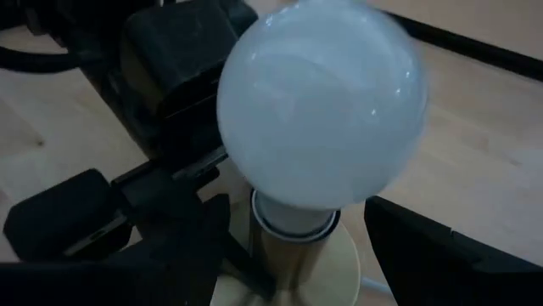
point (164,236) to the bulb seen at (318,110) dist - 5.0 cm
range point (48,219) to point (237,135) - 9.3 cm
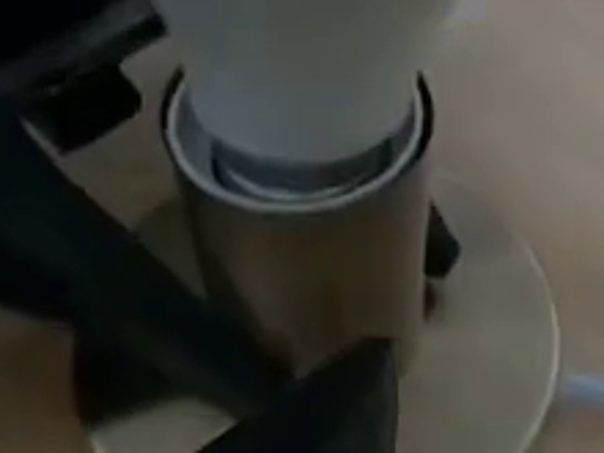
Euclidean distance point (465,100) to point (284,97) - 14.4 cm
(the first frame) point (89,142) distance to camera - 24.2 cm
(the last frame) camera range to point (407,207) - 13.6 cm
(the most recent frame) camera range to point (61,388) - 20.3 cm
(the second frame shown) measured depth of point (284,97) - 11.0 cm
